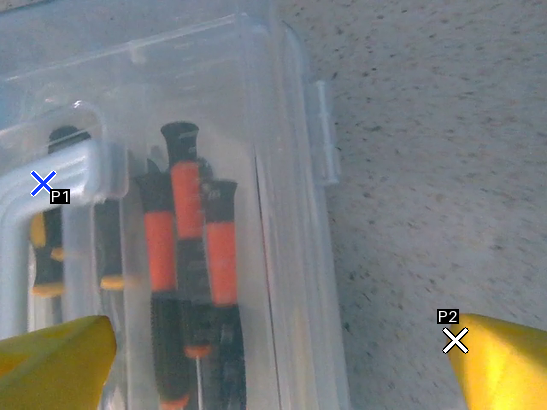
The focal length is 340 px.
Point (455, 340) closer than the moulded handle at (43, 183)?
yep

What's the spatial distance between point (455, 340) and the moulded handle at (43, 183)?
0.144 m

